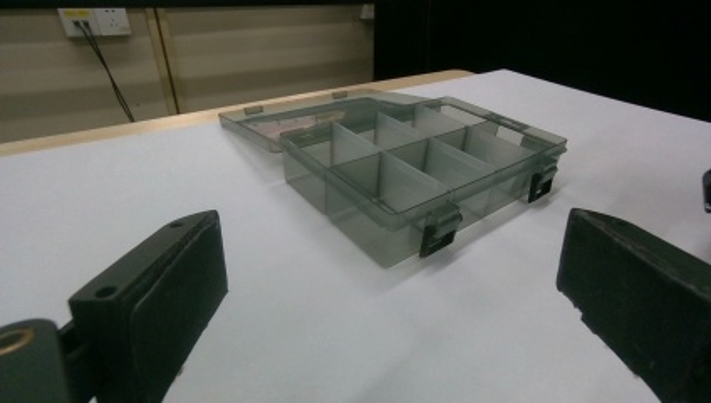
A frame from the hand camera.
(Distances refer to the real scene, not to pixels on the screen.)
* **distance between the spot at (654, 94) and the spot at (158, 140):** 1055 mm
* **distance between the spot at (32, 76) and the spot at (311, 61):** 1010 mm
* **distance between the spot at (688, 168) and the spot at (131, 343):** 470 mm
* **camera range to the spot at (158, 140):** 347 mm
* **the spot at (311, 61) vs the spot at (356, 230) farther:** the spot at (311, 61)
